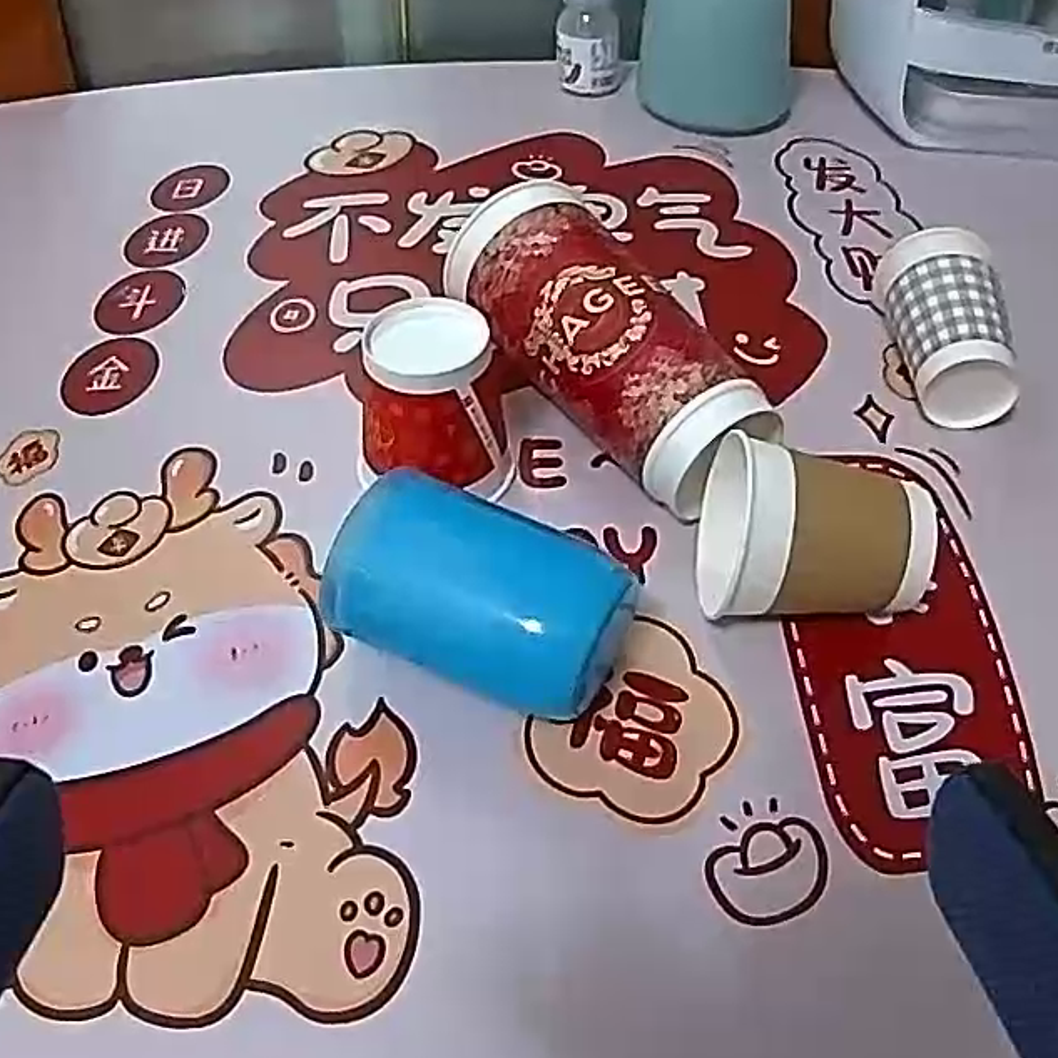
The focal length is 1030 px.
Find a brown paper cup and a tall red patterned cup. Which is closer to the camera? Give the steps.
Brown paper cup: at (801, 534), depth ≈ 36.9 cm
Tall red patterned cup: at (587, 323), depth ≈ 44.4 cm
Compare the depths: 36.9 < 44.4
Closer: brown paper cup
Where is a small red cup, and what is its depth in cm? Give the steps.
Pixel: (428, 413)
Opposite edges: (365, 397), (500, 397)
Size in pixels = 500 - 365 = 135 px
Physical size ≈ 5.6 cm
Distance from the camera = focal length · physical size / size in pixels = 1030 · 5.6 / 135 = 42.7 cm
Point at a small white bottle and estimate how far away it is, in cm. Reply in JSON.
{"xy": [587, 29], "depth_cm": 72.3}
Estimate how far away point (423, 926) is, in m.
0.33
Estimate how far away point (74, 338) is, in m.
0.56
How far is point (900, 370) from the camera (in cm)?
52.3
